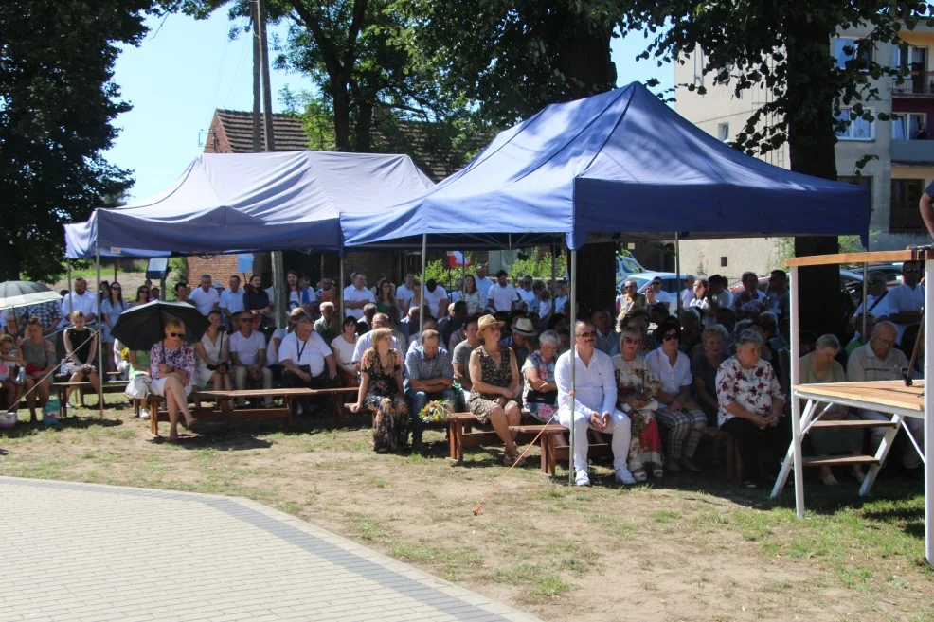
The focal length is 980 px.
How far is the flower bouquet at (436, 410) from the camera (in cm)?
981.2
